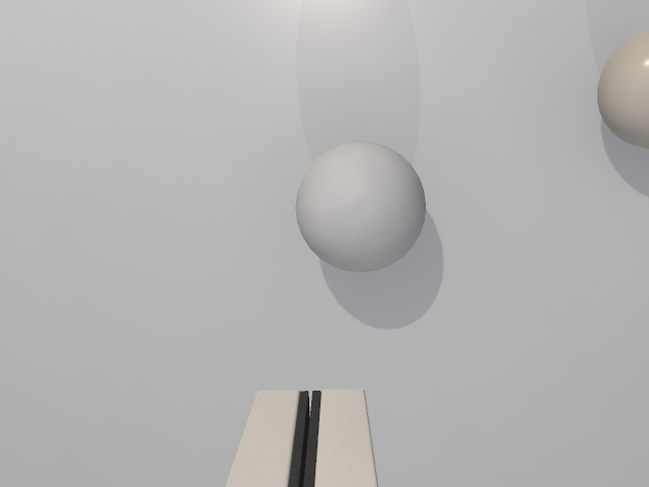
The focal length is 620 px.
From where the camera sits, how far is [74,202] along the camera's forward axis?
0.258 m

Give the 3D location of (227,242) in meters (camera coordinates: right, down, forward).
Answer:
(-0.038, 0.000, 0.247)

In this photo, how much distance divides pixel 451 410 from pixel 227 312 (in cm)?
9.5

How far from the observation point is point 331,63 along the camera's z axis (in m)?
0.240

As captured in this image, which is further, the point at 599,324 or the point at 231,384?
the point at 231,384

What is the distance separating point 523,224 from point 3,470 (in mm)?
233

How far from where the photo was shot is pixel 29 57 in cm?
26.2

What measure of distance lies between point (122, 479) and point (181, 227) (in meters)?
0.104

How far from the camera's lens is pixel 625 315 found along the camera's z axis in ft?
0.725

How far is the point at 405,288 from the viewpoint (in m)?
0.235

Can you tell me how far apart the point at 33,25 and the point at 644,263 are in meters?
0.259

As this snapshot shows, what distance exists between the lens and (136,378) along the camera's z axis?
25.3cm

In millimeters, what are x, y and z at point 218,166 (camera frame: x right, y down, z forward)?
(-42, -30, 248)

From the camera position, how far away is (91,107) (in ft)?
0.843

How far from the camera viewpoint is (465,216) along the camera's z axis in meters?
0.231

